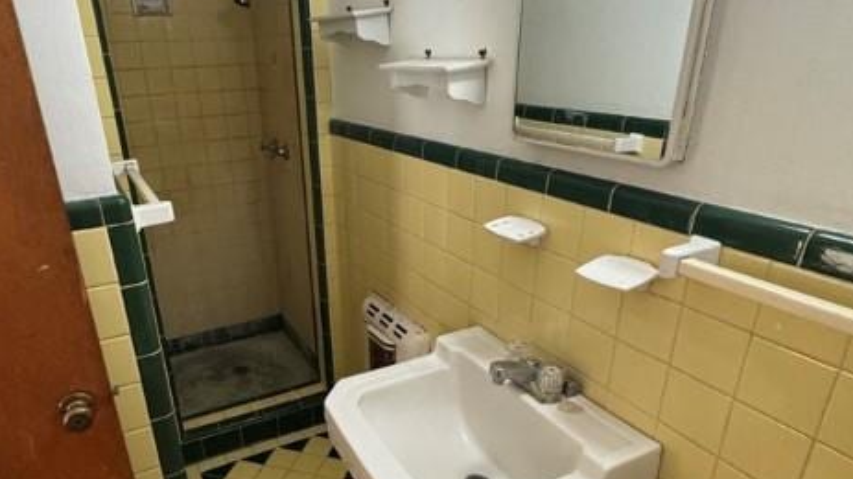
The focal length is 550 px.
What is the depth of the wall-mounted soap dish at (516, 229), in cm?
108.9
